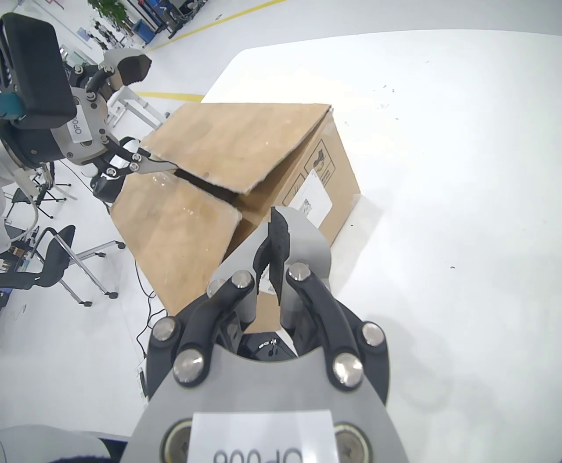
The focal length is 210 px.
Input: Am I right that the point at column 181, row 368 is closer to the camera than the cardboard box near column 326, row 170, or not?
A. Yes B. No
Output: A
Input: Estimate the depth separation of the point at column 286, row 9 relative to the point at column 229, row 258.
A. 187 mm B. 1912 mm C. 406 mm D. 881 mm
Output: B
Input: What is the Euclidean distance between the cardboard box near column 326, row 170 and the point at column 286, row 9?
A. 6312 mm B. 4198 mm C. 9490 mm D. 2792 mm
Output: D
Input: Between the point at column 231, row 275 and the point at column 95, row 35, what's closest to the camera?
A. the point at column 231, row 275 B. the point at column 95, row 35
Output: A
